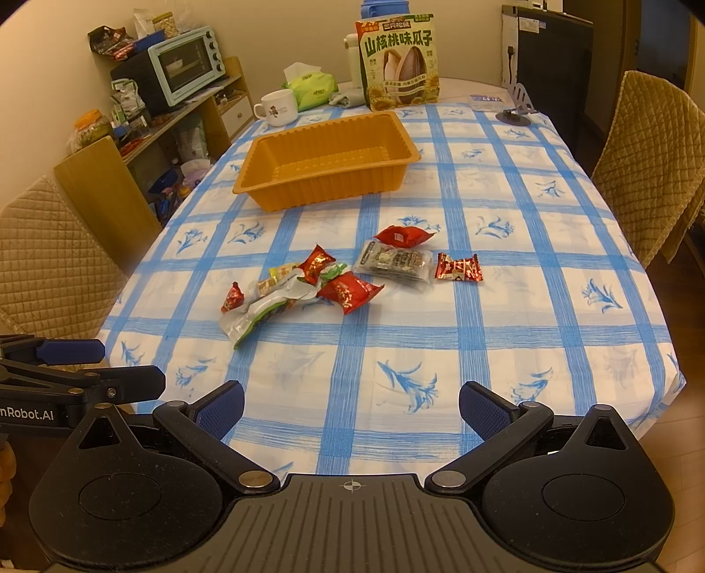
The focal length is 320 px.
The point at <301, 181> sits 44.6 centimetres from the camera.
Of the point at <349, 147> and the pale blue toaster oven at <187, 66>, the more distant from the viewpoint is the pale blue toaster oven at <187, 66>.
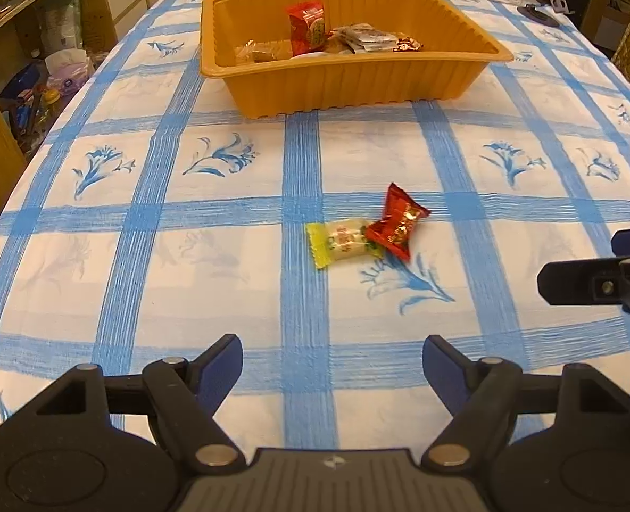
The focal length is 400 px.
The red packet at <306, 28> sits 36.4 centimetres from the camera.
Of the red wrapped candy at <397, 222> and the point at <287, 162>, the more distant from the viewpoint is the point at <287, 162>.
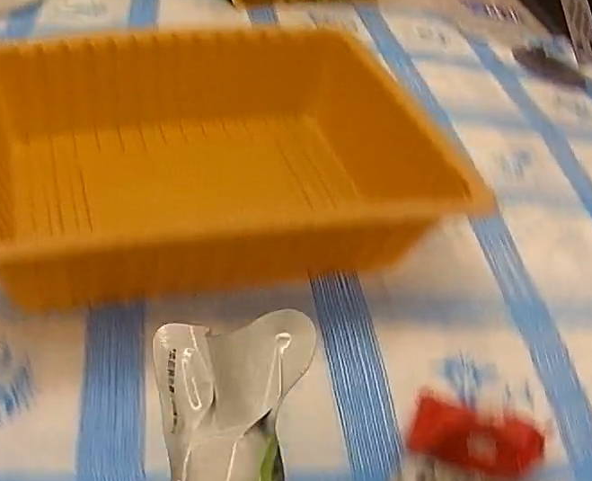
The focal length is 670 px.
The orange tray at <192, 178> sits 42.5 centimetres from the camera.
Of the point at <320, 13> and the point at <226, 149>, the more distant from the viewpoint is the point at <320, 13>.
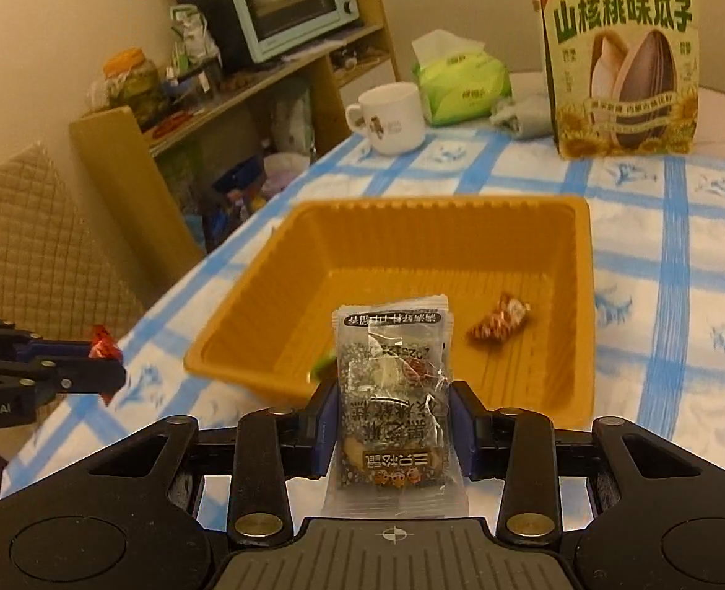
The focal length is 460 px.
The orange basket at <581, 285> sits 27.9 centimetres from the camera.
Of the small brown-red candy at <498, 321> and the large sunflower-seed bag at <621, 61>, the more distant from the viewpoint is the large sunflower-seed bag.
